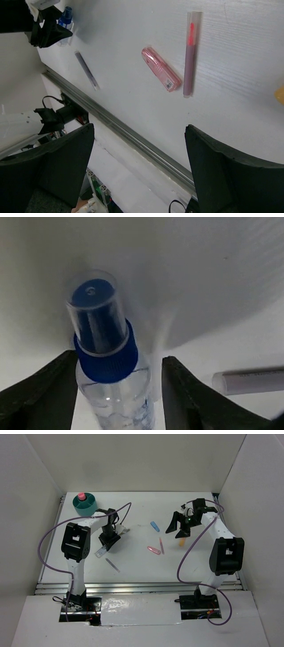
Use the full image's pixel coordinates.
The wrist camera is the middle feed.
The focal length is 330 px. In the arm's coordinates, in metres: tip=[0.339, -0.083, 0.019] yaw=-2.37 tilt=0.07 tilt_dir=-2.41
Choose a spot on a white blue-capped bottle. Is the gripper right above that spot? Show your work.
White blue-capped bottle: pixel (113, 385)
Where the gripper would land: (118, 358)
Offset right in the image ≈ -0.002 m
Offset up in the image ≈ 0.008 m (measured in the arm's xy plane; from this camera angle, the point appears below the landing spot)
Image right, in the arm's axes = (cos(yaw), sin(yaw)) = (cos(-2.37), sin(-2.37)) = (-0.717, -0.697)
Image up, in the arm's axes = (-sin(yaw), cos(yaw)) = (0.697, -0.717)
Move = offset right × image right + offset up × image up = -0.002 × (-0.717, -0.697) + 0.008 × (0.697, -0.717) = (0.007, -0.004) m
Goal = tip + move = (0.339, -0.083) + (0.007, -0.004) = (0.346, -0.087) m
Distance to move = √(0.007² + (-0.004)²) = 0.008 m
Lined up (within 0.02 m)? 0.008 < 0.02, so yes
